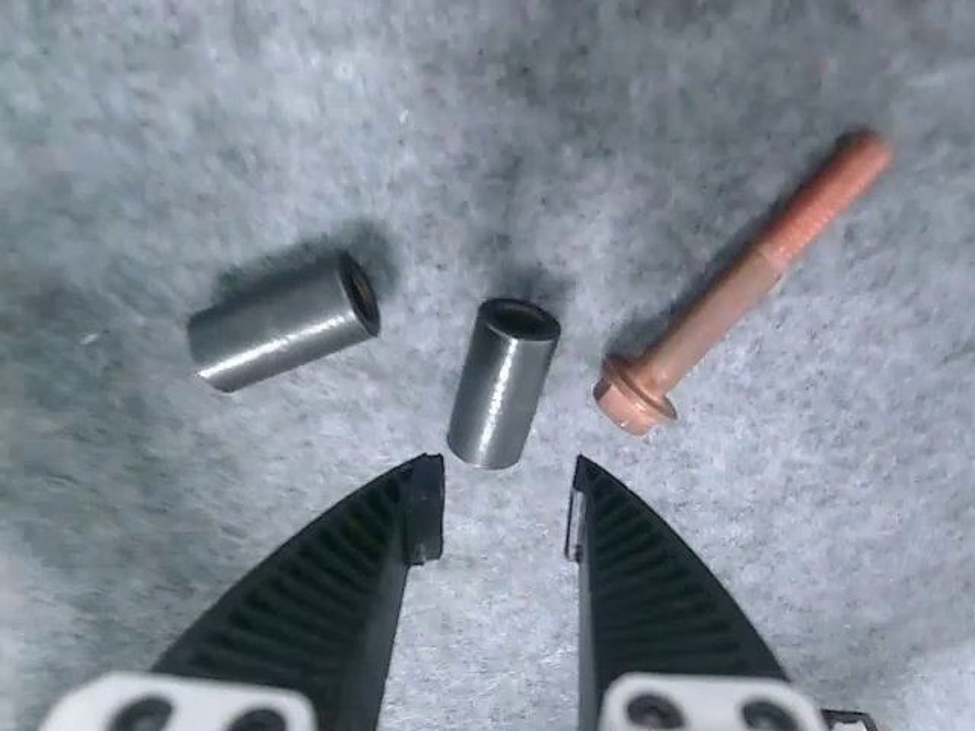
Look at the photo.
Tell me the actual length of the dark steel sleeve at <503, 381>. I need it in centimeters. 3.7 centimeters
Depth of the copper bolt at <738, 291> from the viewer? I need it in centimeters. 14.1 centimeters
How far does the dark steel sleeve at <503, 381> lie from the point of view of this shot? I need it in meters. 0.141 meters
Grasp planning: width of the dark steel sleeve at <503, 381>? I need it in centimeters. 1.7 centimeters
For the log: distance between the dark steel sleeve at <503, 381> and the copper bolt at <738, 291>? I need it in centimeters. 5.1 centimeters
